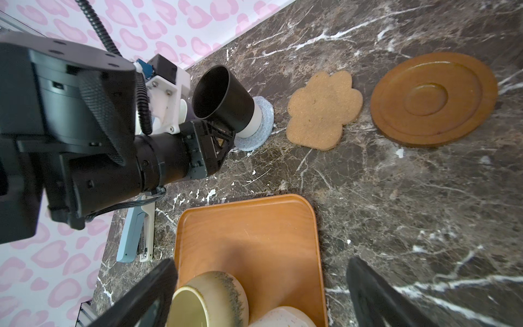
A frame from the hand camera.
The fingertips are 180 mm off the table.
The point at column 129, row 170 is 200 mm above the table.
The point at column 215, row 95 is 74 mm above the table.
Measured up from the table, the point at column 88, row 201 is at 221 mm.
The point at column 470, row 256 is 0 mm above the table.
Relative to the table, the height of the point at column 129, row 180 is 197 mm.
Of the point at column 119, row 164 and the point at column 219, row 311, the point at column 219, row 311 is lower.
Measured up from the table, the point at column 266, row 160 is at 0 mm.
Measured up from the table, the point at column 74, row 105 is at 249 mm.
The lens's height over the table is 267 mm.
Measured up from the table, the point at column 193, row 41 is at 31 mm.
